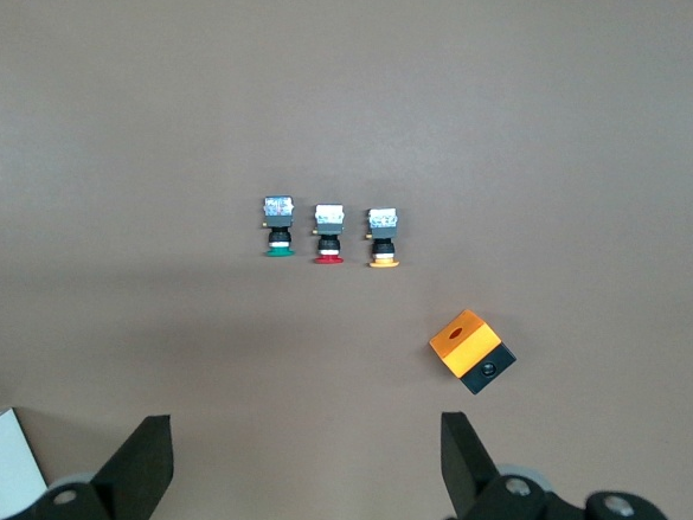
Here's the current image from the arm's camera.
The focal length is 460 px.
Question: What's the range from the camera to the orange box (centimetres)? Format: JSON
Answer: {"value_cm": 57.6}

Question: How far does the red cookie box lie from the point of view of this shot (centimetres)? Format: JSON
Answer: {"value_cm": null}

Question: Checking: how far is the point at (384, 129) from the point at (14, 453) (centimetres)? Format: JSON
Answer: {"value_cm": 65.8}

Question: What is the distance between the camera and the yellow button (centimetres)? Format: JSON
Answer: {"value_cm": 60.2}

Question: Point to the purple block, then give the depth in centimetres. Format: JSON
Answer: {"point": null, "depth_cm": null}

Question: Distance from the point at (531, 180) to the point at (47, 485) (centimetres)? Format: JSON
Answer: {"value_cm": 80.6}

